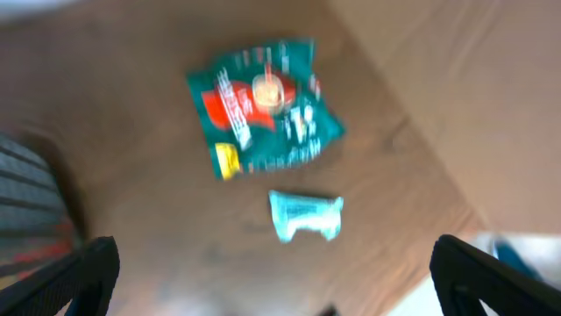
Lining my fingers up with the green bag at (x=263, y=105) takes a sideways move of twenty-six millimetres to the left.
